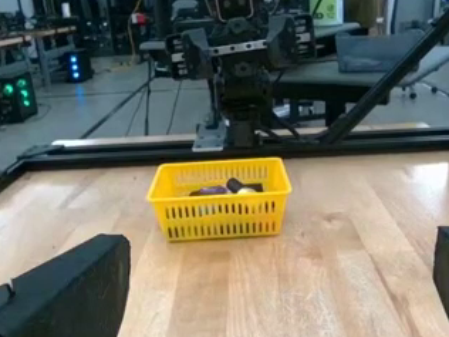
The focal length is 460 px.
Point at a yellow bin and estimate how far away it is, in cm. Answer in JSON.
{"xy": [211, 216], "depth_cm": 48.9}
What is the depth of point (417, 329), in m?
0.354
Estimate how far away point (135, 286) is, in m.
0.429
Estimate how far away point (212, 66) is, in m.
0.574
